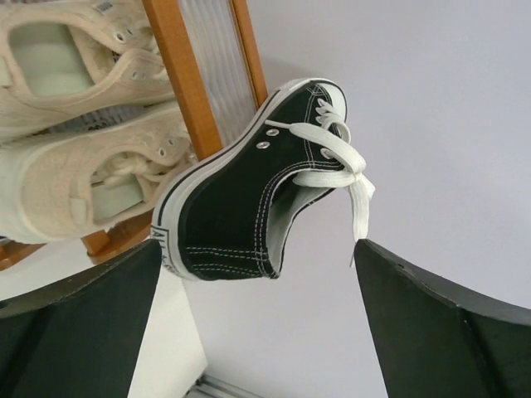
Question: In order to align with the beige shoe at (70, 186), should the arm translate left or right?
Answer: Left

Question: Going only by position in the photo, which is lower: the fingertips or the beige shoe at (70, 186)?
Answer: The fingertips

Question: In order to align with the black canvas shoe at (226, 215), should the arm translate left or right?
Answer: Left

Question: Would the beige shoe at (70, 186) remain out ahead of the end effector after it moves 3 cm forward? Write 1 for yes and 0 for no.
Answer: 1

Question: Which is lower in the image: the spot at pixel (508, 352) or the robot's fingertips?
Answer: The spot at pixel (508, 352)

